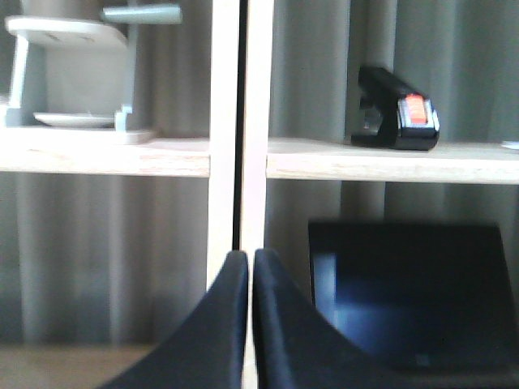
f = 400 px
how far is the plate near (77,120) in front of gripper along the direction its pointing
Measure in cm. About 28.2 cm.
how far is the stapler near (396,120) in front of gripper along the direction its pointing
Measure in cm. About 26.0 cm.
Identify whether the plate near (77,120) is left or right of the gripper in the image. Left.
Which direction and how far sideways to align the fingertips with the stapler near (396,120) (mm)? Right 141 mm.
